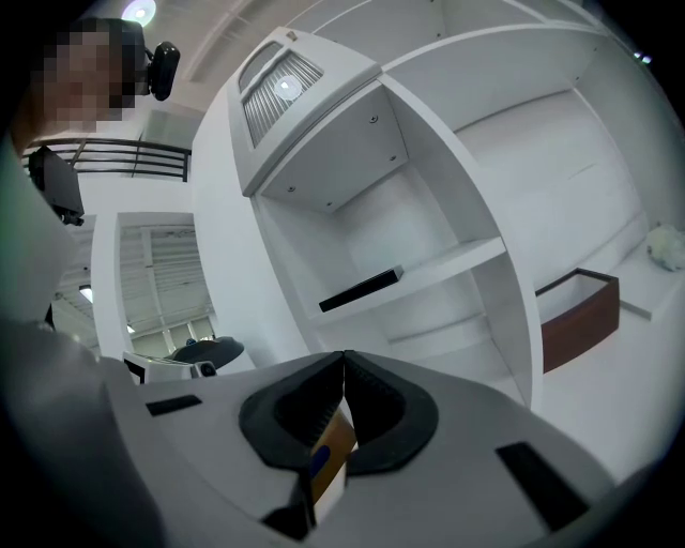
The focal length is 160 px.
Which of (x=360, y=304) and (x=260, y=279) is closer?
(x=360, y=304)

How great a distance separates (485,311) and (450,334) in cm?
10.2

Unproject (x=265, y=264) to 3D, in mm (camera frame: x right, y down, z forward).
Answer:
(-322, -32, 620)

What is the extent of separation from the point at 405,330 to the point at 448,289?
158 mm

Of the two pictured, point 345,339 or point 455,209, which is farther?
point 345,339

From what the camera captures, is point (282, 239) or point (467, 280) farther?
point (467, 280)

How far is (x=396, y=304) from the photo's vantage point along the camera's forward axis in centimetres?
41.9

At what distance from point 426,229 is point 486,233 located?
222mm

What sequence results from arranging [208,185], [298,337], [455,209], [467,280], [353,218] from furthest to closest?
[208,185] → [298,337] → [353,218] → [467,280] → [455,209]

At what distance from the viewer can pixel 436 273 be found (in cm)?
14.8

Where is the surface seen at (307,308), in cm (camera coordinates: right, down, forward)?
(-5.9, 5.7, 25.0)

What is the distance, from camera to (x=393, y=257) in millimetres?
405

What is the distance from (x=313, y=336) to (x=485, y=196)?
0.921 feet

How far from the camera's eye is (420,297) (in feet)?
1.268

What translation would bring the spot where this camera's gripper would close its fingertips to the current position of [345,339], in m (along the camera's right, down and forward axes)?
(0.007, 0.074, 0.186)

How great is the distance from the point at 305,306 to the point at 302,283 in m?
0.041

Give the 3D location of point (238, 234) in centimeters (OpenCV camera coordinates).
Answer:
(-52.6, -18.7, 70.2)

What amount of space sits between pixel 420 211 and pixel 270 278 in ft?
1.896

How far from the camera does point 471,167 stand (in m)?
0.115

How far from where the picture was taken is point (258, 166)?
22.8cm

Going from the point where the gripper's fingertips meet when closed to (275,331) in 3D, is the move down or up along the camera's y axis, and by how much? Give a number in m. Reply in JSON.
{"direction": "down", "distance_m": 0.208}

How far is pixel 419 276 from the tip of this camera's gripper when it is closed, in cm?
10.9

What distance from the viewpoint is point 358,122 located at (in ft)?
0.630

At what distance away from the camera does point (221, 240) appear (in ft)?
2.664

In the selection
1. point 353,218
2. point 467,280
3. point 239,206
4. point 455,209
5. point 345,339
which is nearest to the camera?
point 455,209

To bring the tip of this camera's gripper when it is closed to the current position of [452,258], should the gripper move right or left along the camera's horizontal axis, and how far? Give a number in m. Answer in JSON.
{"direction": "right", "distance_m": 0.118}

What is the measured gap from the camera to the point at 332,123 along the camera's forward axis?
18.2cm
